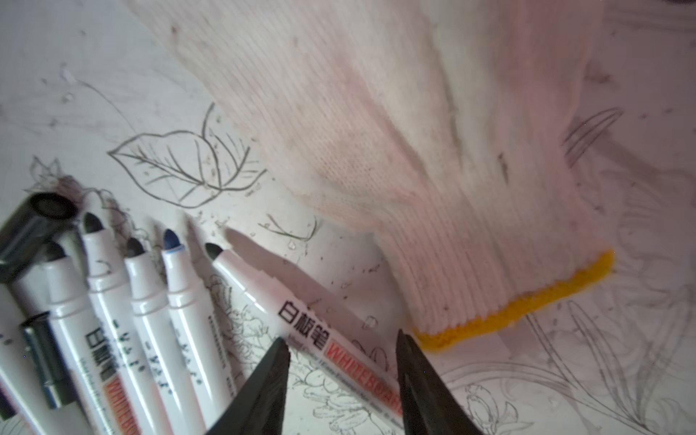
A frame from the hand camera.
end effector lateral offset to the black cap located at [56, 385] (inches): 5 to the left
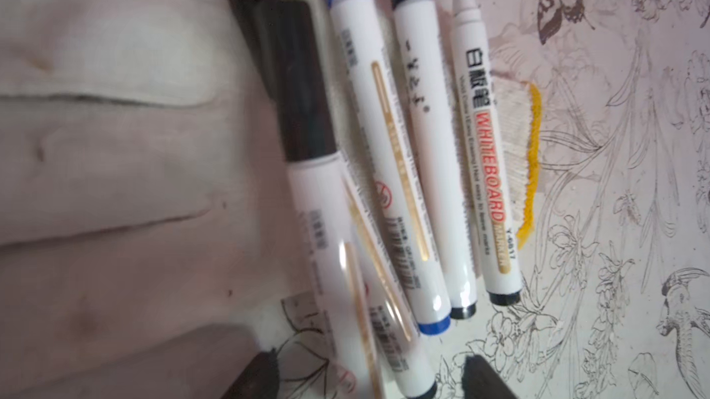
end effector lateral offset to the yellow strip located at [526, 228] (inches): 3 to the right
